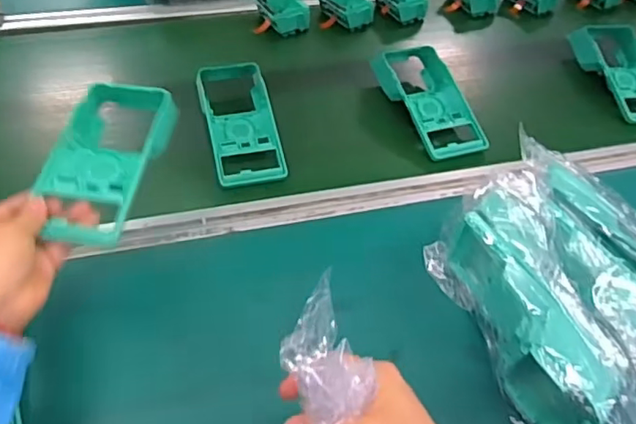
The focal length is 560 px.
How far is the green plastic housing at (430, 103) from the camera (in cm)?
72.7
